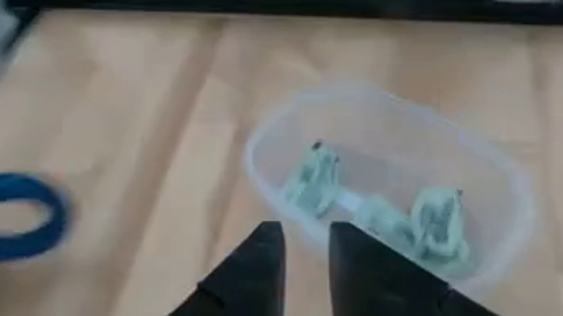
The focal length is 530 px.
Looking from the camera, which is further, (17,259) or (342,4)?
(342,4)

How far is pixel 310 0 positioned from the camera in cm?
42.0

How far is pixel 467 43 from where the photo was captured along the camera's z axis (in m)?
0.395

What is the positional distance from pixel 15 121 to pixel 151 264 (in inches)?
6.93

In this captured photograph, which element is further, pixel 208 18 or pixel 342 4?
pixel 208 18

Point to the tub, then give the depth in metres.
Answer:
[390,189], 0.323 metres

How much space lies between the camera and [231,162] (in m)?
0.347

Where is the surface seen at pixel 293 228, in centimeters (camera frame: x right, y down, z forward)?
(0.7, 4.1, 31.2)

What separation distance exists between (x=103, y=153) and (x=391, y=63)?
21.5cm

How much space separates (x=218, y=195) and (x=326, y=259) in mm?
80

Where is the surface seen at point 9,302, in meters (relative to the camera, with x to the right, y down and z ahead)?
(-0.158, 0.083, 0.298)

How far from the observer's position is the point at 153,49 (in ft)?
1.400

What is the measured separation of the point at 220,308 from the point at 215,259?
241 millimetres

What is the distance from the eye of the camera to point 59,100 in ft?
1.311

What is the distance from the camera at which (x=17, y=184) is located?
0.259 m

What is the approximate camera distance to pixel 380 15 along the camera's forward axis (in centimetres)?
41.8

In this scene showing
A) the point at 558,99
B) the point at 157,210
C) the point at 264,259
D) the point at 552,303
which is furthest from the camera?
the point at 558,99

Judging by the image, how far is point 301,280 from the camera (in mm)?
292
